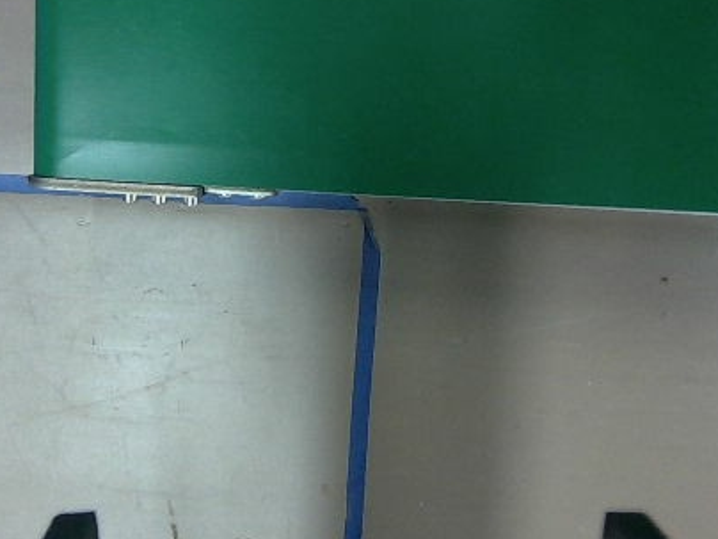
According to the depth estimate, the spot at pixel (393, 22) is 14.3 in from the camera.
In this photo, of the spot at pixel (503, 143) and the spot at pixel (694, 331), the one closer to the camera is the spot at pixel (503, 143).
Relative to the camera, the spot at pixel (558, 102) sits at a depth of 14.7 in.
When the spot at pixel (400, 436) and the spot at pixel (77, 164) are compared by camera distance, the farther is the spot at pixel (400, 436).
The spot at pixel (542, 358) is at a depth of 18.4 in.
